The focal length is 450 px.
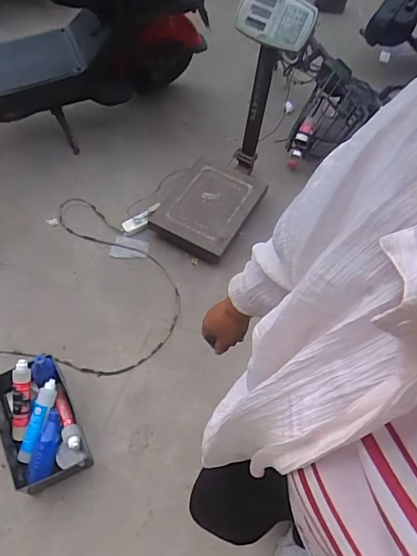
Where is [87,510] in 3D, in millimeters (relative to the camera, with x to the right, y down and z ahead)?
(-339, 651, 1263)

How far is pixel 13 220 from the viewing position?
1742 mm

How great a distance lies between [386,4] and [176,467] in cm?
247.9

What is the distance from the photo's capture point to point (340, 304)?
28.6 cm

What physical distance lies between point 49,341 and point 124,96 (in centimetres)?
133.0

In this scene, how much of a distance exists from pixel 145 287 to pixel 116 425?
0.506 m

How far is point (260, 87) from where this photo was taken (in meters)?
1.710

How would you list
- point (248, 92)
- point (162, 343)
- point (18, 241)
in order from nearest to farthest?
point (162, 343) → point (18, 241) → point (248, 92)

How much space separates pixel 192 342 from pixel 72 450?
496mm

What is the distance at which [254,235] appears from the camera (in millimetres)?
1747

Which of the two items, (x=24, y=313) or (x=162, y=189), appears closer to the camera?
(x=24, y=313)

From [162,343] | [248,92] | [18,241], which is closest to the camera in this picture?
[162,343]

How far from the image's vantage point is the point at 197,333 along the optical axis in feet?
5.048

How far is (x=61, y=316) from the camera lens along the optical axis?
1.579 m

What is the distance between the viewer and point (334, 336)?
268 millimetres

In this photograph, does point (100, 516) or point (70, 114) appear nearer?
point (100, 516)

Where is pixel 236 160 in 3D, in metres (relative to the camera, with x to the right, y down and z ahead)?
(0.127, -0.533, 2.032)

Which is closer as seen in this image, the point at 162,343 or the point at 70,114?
the point at 162,343

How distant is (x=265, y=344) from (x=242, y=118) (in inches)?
91.03

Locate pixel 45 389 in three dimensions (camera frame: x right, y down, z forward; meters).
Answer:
(-0.482, 0.328, 1.326)

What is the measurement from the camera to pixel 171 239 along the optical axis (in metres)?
1.733

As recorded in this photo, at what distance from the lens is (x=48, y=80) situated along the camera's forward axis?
1.824 meters

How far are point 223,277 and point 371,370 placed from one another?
1.400m
